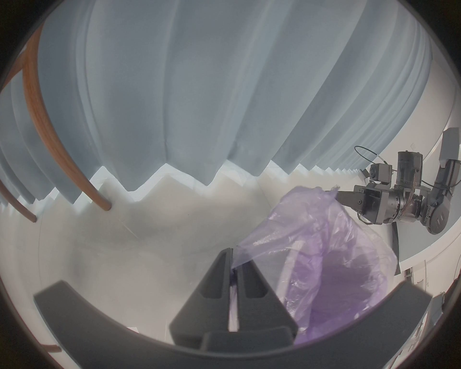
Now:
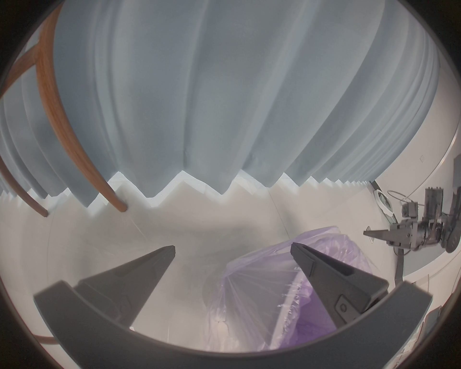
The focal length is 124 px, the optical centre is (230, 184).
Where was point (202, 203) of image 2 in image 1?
[188, 196]
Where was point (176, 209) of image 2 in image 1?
[161, 203]
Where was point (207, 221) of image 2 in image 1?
[194, 213]
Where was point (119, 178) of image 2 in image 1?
[103, 174]
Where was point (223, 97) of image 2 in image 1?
[200, 80]
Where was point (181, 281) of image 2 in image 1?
[169, 278]
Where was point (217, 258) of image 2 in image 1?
[206, 251]
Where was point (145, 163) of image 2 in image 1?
[124, 156]
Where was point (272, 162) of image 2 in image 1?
[258, 149]
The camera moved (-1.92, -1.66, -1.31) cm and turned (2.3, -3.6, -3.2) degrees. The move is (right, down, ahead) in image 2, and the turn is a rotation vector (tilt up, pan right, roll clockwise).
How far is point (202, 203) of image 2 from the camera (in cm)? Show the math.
In image 1: (188, 196)
Lens distortion: small
With the camera's turn undone = (188, 196) rotated by (-2.3, 3.6, 3.2) degrees = (196, 199)
Shift in x = 196 - 202 = -6 px, too small to triangulate
Estimated depth ≈ 37.6 cm
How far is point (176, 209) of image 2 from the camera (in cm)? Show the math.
In image 1: (161, 203)
Lens distortion: too large to triangulate
Estimated depth ≈ 34.0 cm
